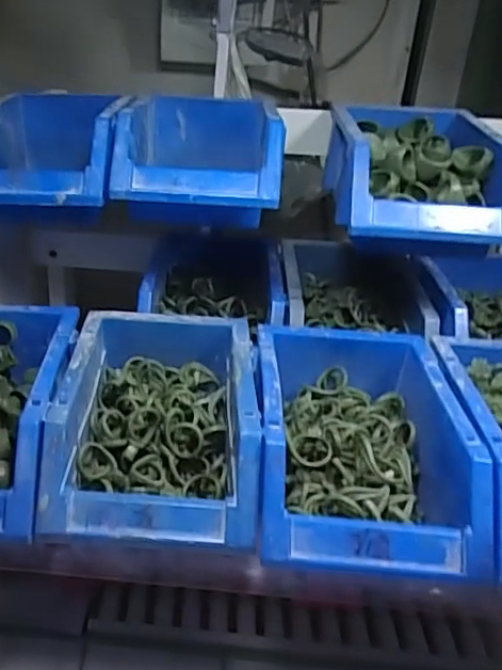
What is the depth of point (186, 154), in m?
0.469
